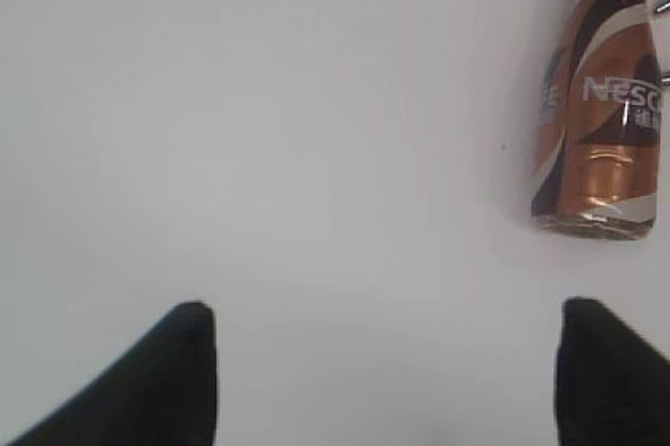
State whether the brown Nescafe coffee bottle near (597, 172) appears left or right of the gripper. Right
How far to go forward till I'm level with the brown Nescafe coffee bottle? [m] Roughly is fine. 0.23 m
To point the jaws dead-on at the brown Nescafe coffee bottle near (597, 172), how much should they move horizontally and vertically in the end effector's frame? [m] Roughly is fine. 0.10 m right, 0.06 m down
